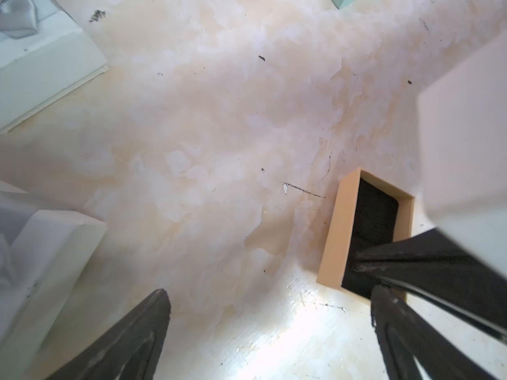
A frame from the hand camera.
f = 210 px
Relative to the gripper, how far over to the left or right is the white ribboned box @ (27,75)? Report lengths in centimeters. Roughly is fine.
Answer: It's 13 centimeters left.
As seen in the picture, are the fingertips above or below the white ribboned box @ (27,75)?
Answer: The fingertips appear below the white ribboned box @ (27,75) in the picture.
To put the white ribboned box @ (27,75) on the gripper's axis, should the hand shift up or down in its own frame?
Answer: Move the gripper up.
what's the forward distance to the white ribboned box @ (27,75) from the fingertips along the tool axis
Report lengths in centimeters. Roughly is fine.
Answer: Estimated 6 centimeters.
